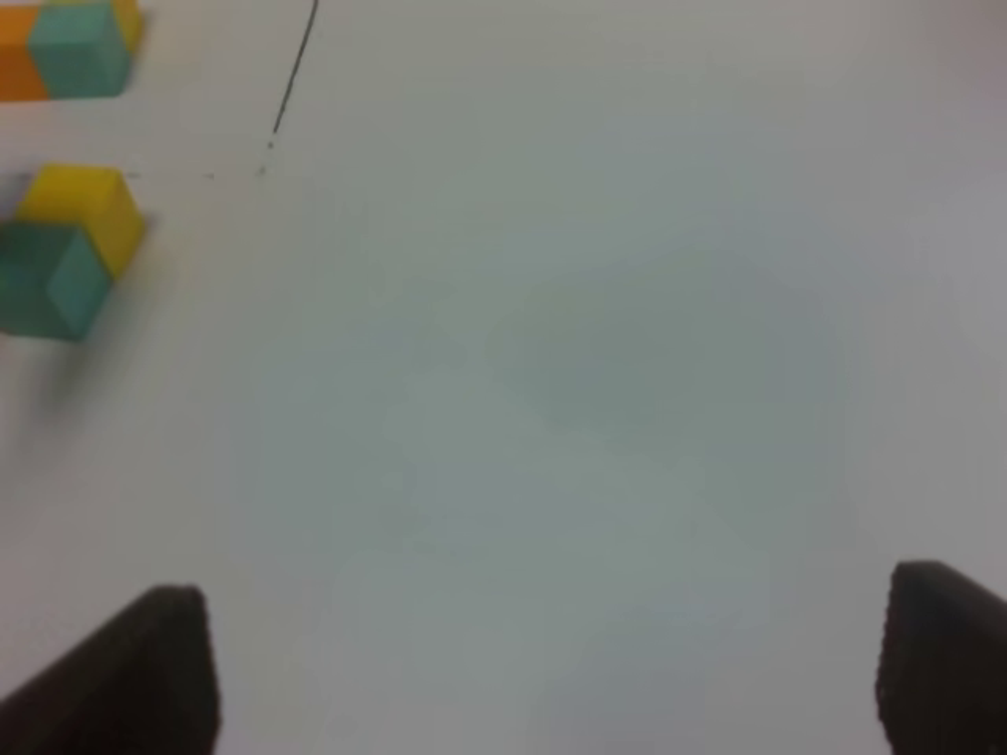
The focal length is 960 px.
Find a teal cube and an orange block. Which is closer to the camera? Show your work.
Teal cube: at (54, 276), depth ≈ 42.0 cm
Orange block: at (22, 82), depth ≈ 53.7 cm
Comparison: 42.0 < 53.7
Closer: teal cube
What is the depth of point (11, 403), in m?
0.413
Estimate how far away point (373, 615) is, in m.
0.353
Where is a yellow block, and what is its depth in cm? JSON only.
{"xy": [71, 195], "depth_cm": 44.5}
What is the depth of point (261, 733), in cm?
32.7
